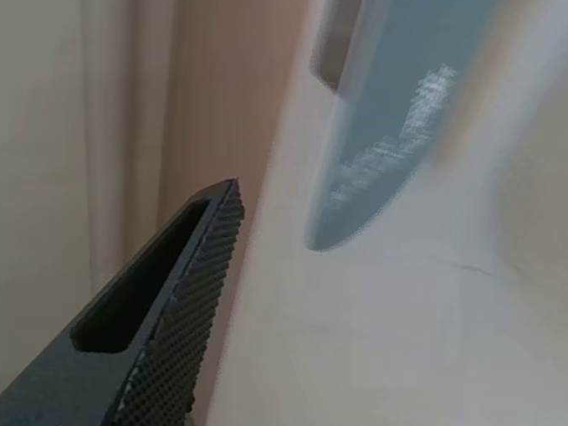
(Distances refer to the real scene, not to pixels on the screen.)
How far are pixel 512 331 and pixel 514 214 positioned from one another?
0.061 m

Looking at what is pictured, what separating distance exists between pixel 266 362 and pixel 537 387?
0.290m

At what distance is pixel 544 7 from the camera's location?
0.193 meters

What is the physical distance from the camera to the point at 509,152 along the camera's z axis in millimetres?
222

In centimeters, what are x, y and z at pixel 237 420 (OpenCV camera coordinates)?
(-4.8, 22.3, 59.1)

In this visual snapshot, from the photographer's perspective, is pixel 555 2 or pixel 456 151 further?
pixel 456 151

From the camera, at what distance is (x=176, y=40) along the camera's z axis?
2.292 feet

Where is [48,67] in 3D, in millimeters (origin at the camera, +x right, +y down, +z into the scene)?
(-229, -144, 589)

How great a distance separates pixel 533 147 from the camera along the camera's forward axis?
0.695ft

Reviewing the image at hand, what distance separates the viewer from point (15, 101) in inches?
23.53

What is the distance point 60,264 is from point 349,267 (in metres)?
0.543

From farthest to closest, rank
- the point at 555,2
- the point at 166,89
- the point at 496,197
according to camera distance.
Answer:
the point at 166,89 → the point at 496,197 → the point at 555,2

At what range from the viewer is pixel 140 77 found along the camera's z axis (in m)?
0.706

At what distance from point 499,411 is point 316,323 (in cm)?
16.2

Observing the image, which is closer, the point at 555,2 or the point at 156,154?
the point at 555,2

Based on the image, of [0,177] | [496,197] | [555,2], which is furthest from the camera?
[0,177]

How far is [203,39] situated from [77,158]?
0.203m

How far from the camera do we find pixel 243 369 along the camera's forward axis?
0.540 meters

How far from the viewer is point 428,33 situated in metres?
0.214

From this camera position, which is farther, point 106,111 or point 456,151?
point 106,111

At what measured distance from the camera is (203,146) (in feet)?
2.256

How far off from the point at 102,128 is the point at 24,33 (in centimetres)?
13.9

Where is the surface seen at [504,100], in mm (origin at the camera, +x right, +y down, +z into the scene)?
(93, -48, 218)
